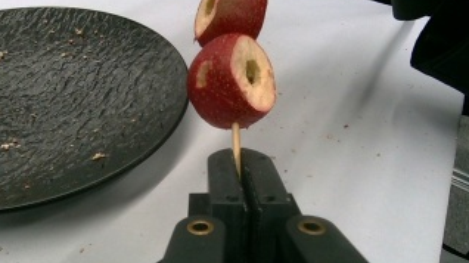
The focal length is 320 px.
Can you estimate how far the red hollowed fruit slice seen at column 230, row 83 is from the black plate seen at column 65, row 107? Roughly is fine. about 16 centimeters
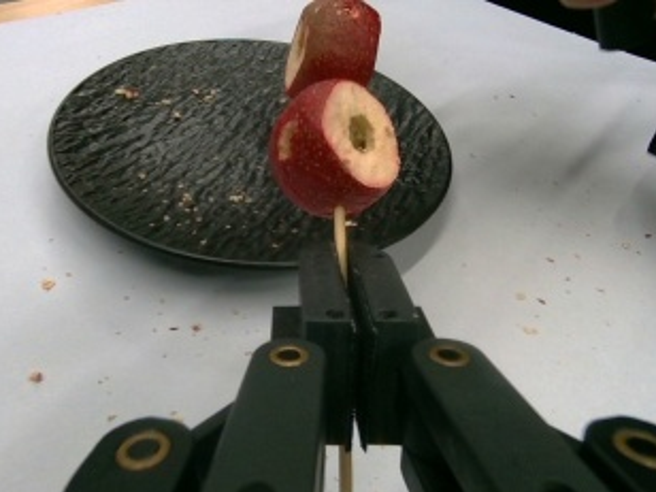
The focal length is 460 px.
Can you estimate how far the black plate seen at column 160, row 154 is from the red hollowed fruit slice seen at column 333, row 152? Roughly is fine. about 18 centimeters
